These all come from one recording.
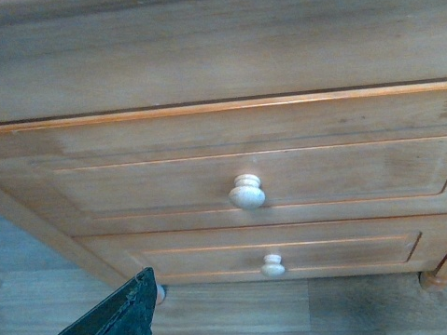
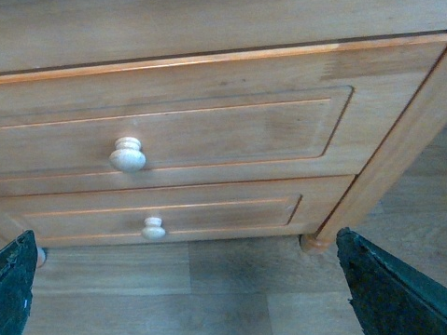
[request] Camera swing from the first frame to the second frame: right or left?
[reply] Right
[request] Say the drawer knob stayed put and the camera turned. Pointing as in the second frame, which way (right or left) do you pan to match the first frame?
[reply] Left
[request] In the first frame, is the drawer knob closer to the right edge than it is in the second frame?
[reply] Yes
